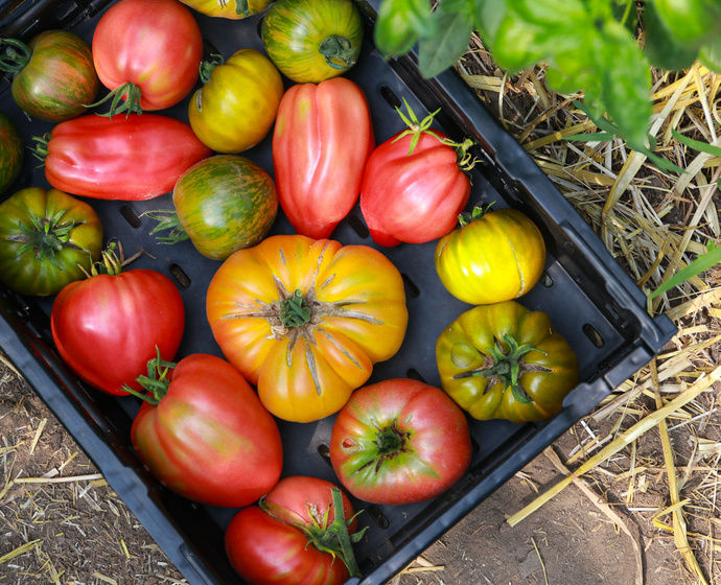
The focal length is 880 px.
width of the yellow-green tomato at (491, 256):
0.07 metres.
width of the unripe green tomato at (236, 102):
0.06 metres.
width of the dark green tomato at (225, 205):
0.06 metres.
